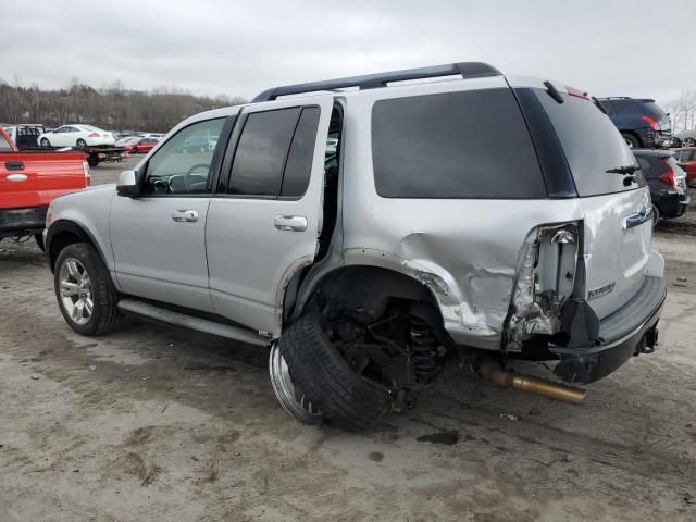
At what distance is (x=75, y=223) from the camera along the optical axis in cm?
490

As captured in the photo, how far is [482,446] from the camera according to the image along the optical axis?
3.25 meters

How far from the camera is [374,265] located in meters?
3.09

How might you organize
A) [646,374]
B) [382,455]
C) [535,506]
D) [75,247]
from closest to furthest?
[535,506] → [382,455] → [646,374] → [75,247]

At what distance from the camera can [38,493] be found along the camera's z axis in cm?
283

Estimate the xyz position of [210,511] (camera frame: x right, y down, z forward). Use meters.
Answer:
(-0.64, 1.16, 2.69)

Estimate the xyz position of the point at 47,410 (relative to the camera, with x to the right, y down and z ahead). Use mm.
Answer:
(-1914, 952, 3688)

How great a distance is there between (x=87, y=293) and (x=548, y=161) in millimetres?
3995

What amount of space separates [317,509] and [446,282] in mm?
1230

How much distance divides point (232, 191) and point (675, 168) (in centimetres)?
997

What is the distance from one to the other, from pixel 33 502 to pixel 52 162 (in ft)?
19.9

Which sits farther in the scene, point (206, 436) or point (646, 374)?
point (646, 374)

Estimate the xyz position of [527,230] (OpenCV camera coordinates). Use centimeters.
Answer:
(81, -14, 260)

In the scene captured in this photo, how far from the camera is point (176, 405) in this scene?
3.77m

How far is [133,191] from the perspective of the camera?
429 centimetres

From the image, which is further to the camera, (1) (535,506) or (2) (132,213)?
(2) (132,213)

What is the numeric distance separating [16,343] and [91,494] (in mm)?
2696

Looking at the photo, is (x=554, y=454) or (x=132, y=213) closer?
(x=554, y=454)

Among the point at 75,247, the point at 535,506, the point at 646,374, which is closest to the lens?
the point at 535,506

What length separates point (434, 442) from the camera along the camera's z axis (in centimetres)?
331

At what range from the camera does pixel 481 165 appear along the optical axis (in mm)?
2812

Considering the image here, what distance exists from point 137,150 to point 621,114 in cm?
3156

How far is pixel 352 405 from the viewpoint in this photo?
3141mm
